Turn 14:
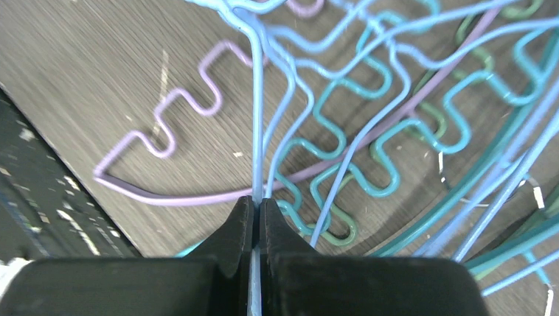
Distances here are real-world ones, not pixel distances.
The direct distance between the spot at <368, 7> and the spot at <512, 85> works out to 4 inches.
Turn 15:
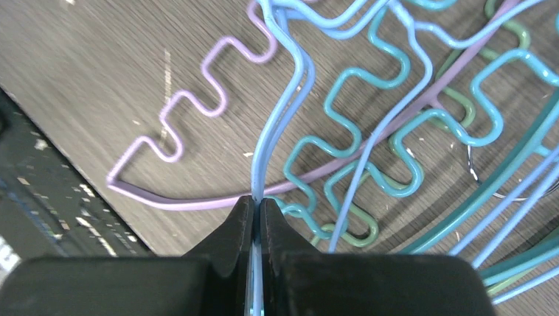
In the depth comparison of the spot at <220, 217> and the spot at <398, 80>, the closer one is the spot at <398, 80>.
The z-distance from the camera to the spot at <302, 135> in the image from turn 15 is 9 inches.
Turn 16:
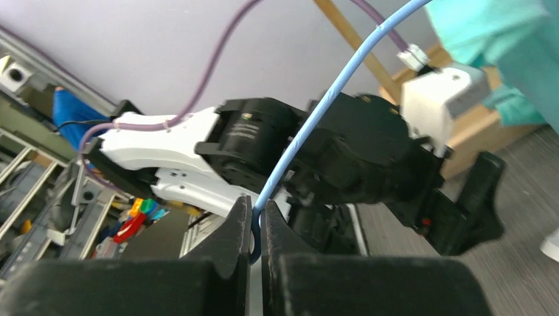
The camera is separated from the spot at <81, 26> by 23 inches.
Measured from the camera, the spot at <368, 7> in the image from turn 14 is 9 inches away.
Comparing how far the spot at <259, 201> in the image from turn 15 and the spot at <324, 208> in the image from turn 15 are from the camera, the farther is the spot at <324, 208> in the image from turn 15.
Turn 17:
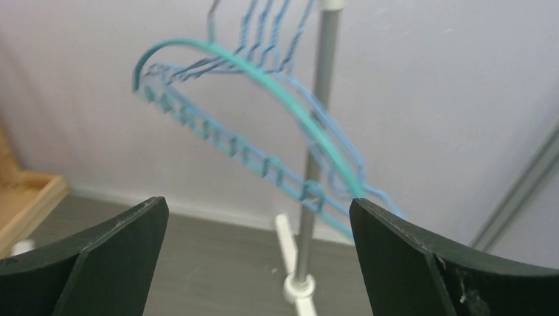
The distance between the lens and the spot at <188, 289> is 23 inches.
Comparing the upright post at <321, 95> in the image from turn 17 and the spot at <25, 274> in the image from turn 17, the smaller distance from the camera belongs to the spot at <25, 274> in the image from turn 17.
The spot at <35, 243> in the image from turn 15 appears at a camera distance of 11 inches.
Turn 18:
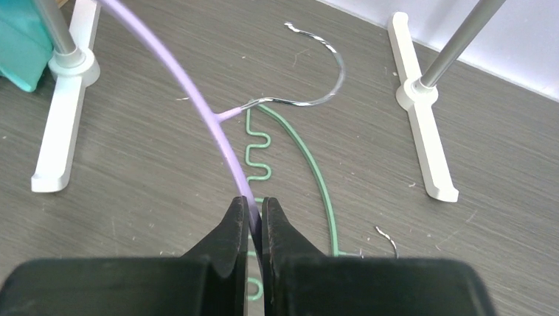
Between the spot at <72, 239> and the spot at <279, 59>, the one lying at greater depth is the spot at <279, 59>.
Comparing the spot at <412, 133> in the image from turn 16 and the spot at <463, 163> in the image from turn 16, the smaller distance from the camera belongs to the spot at <412, 133> in the image from turn 16.
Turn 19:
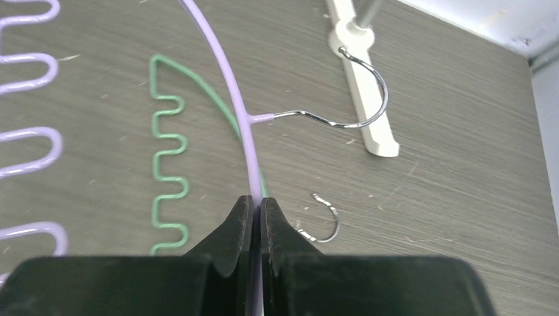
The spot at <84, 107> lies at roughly 13 inches from the camera.
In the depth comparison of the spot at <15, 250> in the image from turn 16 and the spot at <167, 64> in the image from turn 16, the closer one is the spot at <167, 64> in the image from turn 16.
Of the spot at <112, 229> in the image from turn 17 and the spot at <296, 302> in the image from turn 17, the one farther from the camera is the spot at <296, 302> in the image from turn 17.
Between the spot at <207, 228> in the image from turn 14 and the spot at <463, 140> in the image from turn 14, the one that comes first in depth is the spot at <463, 140> in the image from turn 14.
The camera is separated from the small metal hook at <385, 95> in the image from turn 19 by 17 inches.
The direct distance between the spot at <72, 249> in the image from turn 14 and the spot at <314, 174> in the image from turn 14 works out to 8 inches.
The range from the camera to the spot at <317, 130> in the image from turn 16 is 9 inches.
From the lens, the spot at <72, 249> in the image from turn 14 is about 10 inches away.
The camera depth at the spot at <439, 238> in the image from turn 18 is 17 inches.
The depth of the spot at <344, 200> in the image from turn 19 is 15 inches.
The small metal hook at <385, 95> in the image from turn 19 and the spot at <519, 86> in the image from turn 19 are 12 inches apart.
